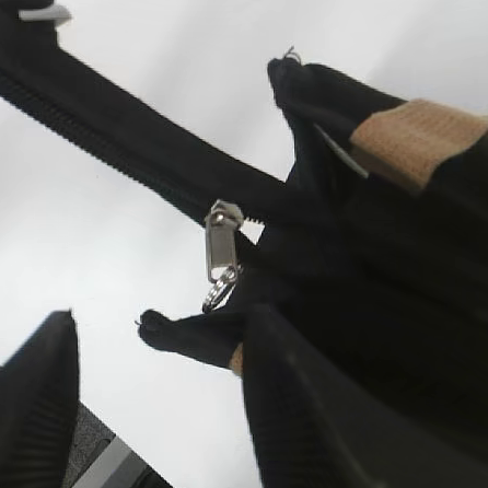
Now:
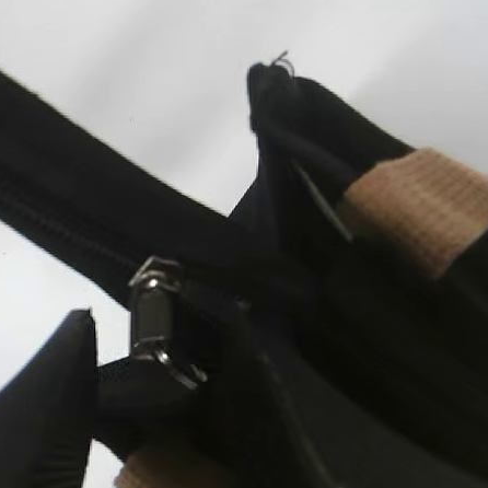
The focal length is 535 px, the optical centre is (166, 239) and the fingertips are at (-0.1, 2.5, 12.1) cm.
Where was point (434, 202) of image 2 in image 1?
[421, 135]
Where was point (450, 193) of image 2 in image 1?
[436, 128]
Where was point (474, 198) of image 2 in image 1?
[456, 129]
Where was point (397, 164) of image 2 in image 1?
[389, 113]
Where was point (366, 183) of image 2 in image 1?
[363, 129]
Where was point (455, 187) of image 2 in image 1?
[440, 124]
